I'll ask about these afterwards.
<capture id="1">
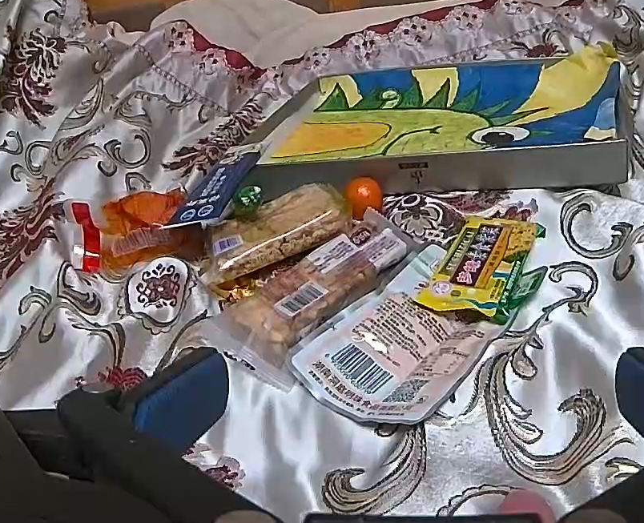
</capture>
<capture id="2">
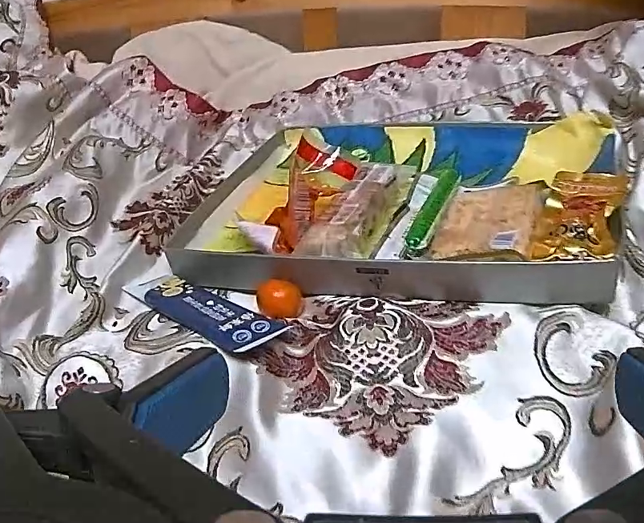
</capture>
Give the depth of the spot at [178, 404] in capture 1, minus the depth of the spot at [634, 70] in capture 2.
-44.2 centimetres
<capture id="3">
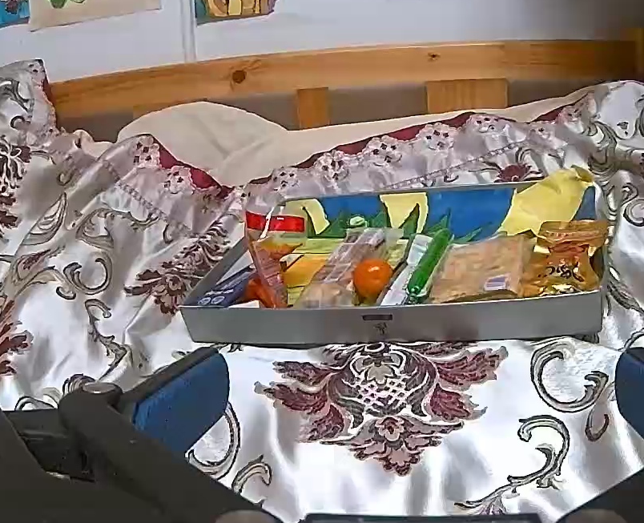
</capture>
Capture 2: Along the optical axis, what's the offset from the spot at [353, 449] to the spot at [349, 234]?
13.6 centimetres
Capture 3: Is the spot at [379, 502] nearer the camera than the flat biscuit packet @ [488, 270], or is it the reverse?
The spot at [379, 502]
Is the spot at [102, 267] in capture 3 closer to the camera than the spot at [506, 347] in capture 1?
Nope
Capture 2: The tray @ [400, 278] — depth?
41.0 centimetres
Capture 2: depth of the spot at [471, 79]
67.2 centimetres
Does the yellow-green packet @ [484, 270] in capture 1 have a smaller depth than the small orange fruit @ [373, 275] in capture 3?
Yep
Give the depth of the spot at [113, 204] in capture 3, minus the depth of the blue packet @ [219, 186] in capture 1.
27.0 centimetres
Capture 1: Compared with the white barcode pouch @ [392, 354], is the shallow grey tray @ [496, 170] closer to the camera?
Nope
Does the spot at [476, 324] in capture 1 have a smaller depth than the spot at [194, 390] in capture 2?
Nope
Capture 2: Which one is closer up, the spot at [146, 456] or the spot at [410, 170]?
The spot at [146, 456]
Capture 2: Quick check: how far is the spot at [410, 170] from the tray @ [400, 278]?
17.1 centimetres
